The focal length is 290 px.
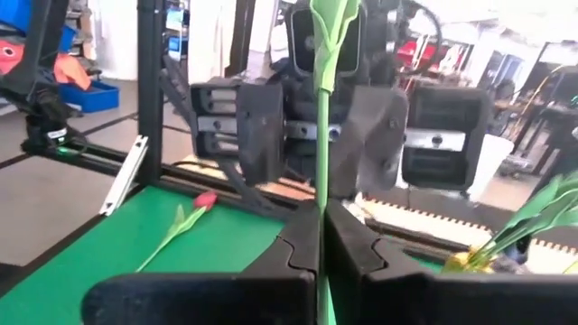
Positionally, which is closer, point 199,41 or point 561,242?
point 561,242

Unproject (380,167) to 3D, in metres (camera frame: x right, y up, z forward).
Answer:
(0.050, -0.002, 0.167)

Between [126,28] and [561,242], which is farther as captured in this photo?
[126,28]

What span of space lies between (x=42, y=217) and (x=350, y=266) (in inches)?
78.54

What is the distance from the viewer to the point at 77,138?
647 millimetres

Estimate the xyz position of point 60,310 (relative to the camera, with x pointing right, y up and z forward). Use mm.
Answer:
(-270, -169, 334)

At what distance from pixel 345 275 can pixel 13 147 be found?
9.224 feet

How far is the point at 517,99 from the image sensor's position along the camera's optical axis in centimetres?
376.1

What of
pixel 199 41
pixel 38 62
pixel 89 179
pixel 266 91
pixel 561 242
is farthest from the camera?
pixel 199 41

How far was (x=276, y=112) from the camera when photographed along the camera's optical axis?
0.542 ft

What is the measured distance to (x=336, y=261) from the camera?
8.0 cm

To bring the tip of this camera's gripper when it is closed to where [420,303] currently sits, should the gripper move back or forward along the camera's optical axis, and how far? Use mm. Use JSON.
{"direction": "back", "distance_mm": 71}

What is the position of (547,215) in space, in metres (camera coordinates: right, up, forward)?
(0.300, -0.060, 0.340)

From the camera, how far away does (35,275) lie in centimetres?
36.4

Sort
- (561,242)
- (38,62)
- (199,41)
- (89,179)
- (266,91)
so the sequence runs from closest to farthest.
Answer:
1. (266,91)
2. (38,62)
3. (89,179)
4. (561,242)
5. (199,41)

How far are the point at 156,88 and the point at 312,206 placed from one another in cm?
49.6

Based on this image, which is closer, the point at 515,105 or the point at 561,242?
the point at 561,242

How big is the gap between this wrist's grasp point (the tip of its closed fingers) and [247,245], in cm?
41.8

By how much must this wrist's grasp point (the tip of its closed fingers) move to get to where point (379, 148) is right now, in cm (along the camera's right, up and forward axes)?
(3.8, 2.7, 5.5)

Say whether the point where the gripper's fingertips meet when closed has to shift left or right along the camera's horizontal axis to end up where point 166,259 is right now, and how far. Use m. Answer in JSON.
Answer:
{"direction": "left", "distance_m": 0.199}

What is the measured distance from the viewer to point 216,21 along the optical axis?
3.631 m

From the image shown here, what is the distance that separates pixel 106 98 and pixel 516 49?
15.768 feet

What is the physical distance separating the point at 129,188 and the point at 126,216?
0.290 ft

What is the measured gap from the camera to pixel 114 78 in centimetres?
381.2

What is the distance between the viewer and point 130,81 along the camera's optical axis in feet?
12.949

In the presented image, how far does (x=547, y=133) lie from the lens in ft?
11.208

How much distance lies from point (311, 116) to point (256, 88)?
1.59 inches
